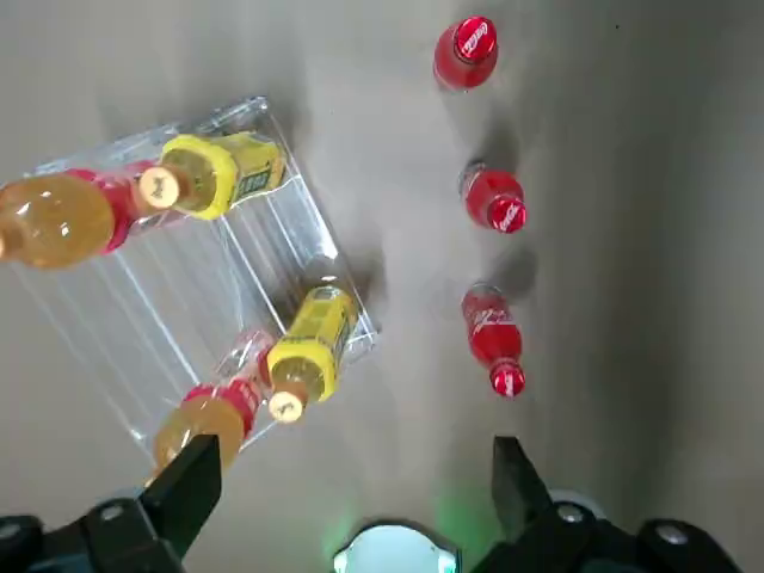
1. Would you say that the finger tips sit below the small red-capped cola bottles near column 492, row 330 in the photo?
yes
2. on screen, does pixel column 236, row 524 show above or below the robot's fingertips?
below
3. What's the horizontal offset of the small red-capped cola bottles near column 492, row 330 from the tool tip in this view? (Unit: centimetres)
right 11 centimetres
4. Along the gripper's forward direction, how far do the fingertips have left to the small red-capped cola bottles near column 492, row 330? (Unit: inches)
12 inches
